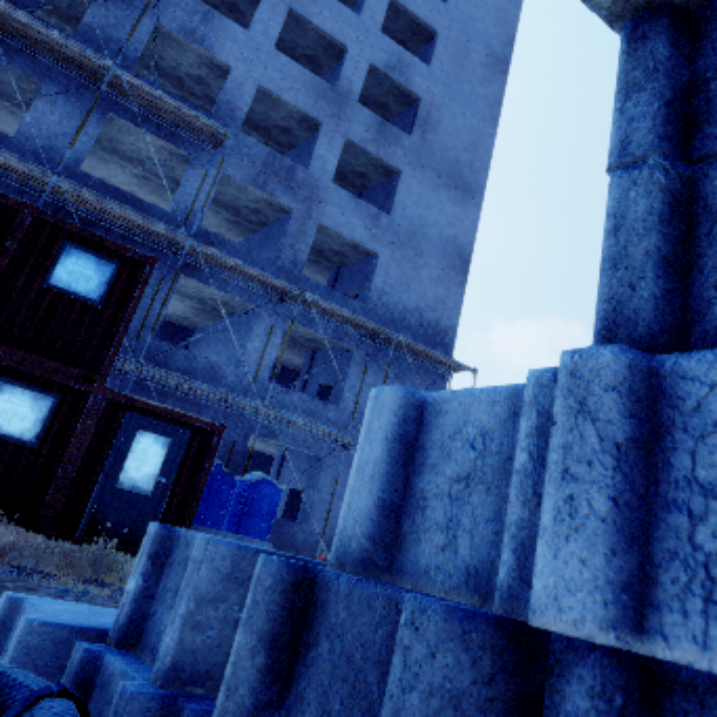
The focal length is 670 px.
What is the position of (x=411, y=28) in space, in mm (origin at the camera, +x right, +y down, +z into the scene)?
(2581, -16142, 30371)

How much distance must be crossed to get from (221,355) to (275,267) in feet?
14.4

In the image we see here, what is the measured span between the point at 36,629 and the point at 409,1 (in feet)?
104

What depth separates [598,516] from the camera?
0.89 m

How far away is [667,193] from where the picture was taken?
1064 mm

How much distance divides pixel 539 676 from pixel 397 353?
25.2m

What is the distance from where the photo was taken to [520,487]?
1.10m

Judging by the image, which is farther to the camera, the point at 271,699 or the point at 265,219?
the point at 265,219

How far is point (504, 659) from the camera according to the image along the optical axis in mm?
1007

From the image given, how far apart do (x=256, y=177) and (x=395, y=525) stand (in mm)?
23813

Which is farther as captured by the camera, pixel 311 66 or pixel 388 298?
pixel 311 66

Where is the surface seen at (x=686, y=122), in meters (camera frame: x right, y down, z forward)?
(0.59, -0.43, 1.11)

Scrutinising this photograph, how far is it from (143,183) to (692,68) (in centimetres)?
2807

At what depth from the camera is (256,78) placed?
2419 cm

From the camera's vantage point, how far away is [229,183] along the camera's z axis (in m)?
25.0

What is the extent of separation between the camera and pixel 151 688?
2.00 meters

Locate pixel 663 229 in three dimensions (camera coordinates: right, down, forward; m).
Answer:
(0.50, -0.21, 1.05)

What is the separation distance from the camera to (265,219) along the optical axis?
27187 mm

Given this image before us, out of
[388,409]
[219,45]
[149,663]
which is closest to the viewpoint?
[388,409]

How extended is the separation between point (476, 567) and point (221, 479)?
59.0 ft

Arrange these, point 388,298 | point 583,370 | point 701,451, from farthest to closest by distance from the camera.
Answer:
point 388,298 > point 583,370 > point 701,451

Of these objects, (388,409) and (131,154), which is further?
(131,154)

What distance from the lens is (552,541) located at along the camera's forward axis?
0.94 meters
